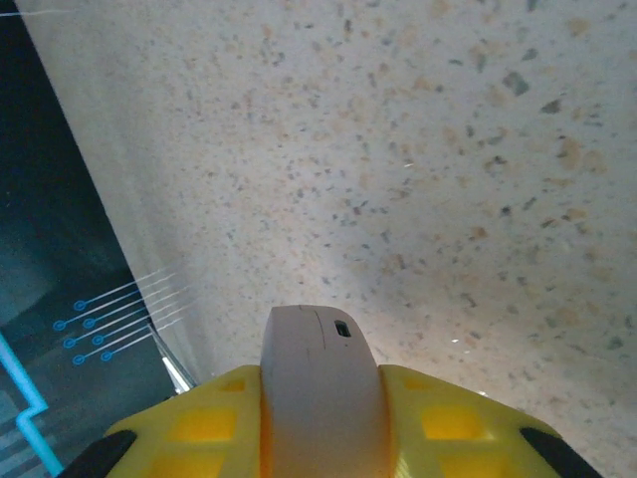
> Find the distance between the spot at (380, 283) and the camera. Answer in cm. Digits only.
12.5
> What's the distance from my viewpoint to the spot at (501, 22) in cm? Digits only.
6.8
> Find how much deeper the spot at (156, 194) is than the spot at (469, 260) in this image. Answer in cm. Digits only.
20.9
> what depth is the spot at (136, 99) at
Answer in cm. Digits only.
24.9
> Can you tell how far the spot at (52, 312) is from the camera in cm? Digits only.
63.3
